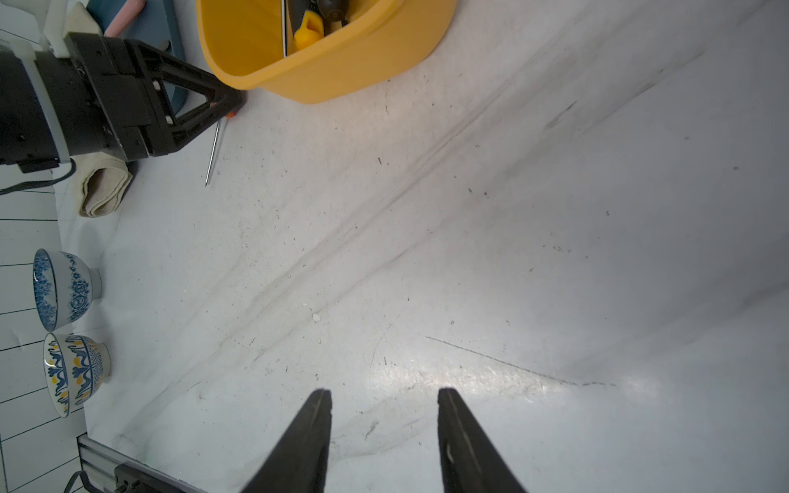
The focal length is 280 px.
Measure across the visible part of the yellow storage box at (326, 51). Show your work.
True size ≈ 14.0 cm
Edge pixels: (203, 51), (430, 51)
Apparent size = 430 - 203 = 227 px
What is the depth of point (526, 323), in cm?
15.5
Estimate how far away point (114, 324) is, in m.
0.440
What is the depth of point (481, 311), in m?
0.167
